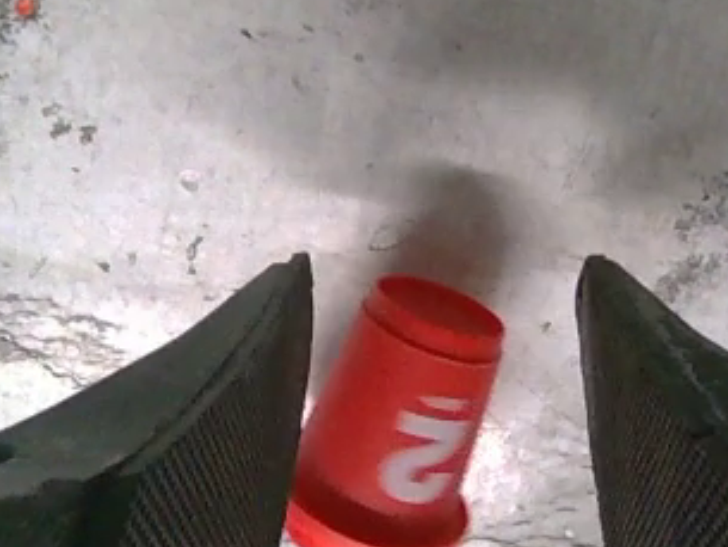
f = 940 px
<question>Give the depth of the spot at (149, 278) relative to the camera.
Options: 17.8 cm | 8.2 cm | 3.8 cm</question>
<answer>17.8 cm</answer>
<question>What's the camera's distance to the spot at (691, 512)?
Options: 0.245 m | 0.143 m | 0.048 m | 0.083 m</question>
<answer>0.083 m</answer>
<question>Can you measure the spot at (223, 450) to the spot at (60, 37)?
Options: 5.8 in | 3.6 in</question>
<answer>3.6 in</answer>
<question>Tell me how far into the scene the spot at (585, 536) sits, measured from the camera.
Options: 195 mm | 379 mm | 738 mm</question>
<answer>195 mm</answer>
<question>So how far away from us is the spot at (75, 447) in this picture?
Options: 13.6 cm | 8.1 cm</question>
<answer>8.1 cm</answer>
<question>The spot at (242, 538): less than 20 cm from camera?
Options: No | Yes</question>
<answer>Yes</answer>
